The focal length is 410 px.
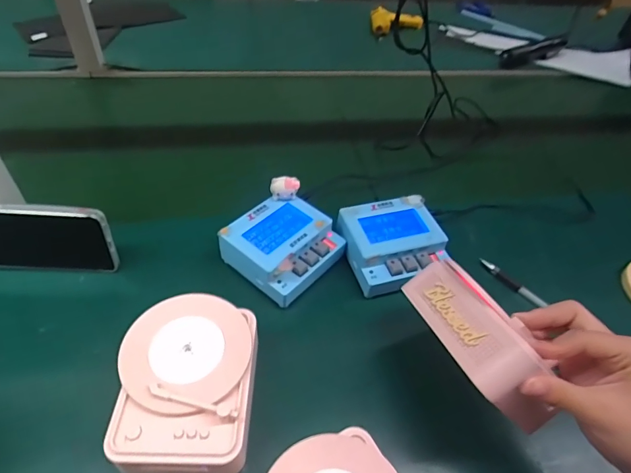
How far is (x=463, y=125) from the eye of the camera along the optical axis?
675 millimetres

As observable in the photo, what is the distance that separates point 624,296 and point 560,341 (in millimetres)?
273

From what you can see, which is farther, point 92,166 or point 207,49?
point 207,49

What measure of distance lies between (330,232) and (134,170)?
61.2cm

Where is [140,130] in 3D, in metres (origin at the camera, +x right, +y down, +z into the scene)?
(-0.373, -0.225, 0.861)

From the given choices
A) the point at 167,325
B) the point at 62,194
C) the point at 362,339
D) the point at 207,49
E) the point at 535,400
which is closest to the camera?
the point at 535,400

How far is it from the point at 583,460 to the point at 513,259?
10.33 inches

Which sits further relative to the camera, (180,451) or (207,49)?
(207,49)

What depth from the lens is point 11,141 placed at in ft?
2.568

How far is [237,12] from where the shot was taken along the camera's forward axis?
120.0cm

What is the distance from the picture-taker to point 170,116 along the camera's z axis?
0.880 metres

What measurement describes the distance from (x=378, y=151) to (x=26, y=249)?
1.730 ft

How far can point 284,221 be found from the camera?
1.465 ft

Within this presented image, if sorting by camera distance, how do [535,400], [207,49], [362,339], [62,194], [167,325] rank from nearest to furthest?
1. [535,400]
2. [167,325]
3. [362,339]
4. [62,194]
5. [207,49]

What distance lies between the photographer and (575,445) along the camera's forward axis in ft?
1.106

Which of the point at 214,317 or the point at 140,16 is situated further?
the point at 140,16

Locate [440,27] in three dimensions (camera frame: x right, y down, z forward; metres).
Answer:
(0.323, -0.542, 1.050)

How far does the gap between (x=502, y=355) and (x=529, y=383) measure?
0.073 ft

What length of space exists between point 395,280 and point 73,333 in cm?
34.6

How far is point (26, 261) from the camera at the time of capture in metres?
0.562

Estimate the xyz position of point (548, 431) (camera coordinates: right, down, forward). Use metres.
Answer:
(0.200, 0.168, 0.349)

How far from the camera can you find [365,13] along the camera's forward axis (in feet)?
3.536

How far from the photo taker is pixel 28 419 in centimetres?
39.5
